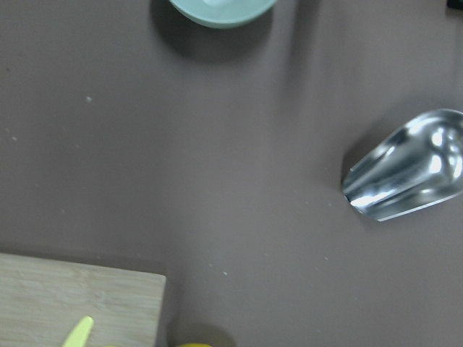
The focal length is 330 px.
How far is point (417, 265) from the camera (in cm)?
40.2
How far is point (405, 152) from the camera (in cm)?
36.5
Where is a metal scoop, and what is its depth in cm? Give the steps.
Pixel: (410, 173)
Opposite edges: (395, 131), (422, 207)
Size in pixels = sqrt((422 - 395)**2 + (207 - 131)**2) = 81 px
Real size ~ 9.2 cm
Depth = focal length * real size / size in pixels = 330 * 9.2 / 81 = 37.5 cm
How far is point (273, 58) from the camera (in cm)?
37.9
